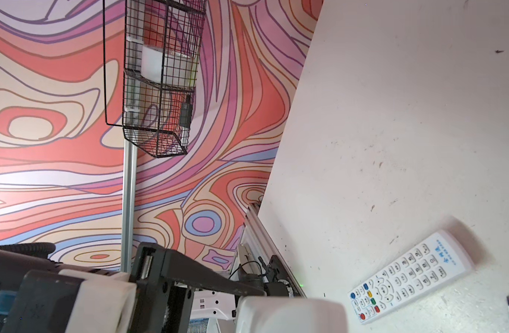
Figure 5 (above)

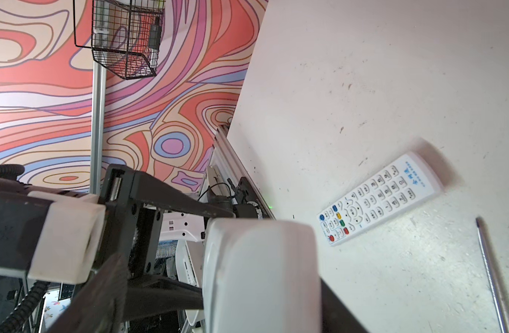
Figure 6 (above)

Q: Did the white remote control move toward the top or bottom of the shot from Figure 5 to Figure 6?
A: Top.
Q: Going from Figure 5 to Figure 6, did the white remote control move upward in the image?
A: Yes.
